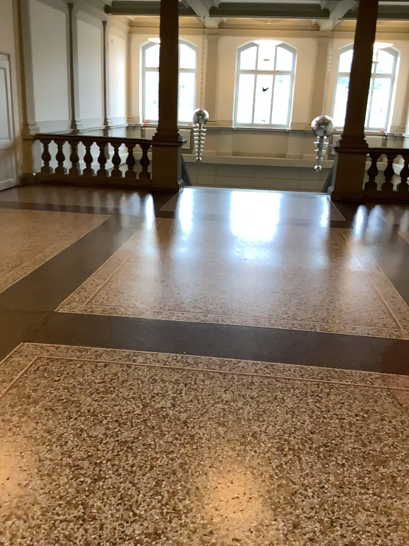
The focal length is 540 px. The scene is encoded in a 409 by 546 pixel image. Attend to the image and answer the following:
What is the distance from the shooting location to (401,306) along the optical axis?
4410mm

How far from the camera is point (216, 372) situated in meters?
3.21

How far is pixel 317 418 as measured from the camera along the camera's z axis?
2.77m

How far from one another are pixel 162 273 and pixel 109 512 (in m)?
3.05

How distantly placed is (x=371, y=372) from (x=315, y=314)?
3.02ft

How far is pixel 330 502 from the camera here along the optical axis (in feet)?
7.13

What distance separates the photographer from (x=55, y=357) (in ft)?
10.8

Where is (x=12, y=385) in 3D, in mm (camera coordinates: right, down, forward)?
(-1058, 620, 2952)

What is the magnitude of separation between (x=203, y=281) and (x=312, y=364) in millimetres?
1662

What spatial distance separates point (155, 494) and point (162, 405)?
687mm

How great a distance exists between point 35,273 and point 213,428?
2778mm

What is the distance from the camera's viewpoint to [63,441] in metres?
2.48

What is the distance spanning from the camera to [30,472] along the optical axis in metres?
2.27

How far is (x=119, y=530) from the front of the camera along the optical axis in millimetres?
1976

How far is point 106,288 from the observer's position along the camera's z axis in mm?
4528

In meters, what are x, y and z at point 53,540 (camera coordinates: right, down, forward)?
(-0.54, 0.96, 1.92)

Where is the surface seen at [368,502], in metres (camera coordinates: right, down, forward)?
(0.66, 0.92, 2.19)

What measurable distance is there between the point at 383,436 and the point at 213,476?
90cm
